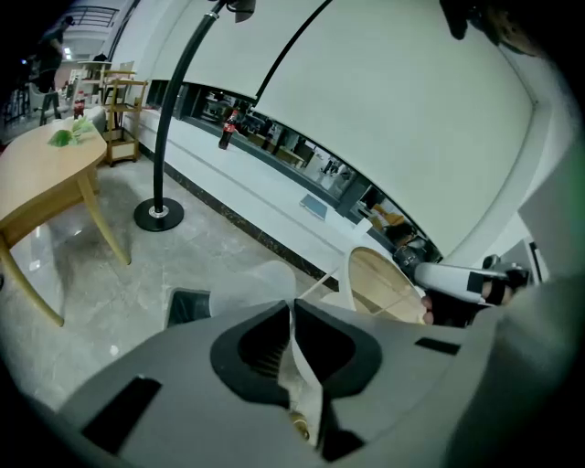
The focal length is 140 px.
The distance between the camera and point (312, 110) comes out to 610 millimetres.
From the viewpoint of this photo, the bin seen at (186, 307) is 265 millimetres away.
The estimated depth of point (313, 207) from the camera is 697 millimetres.
Between point (202, 124) and point (298, 111), the nearer to the camera turns out to be point (298, 111).
The range from the camera to point (302, 105) is 610 millimetres.
The range from the camera to point (380, 303) is 622 millimetres.
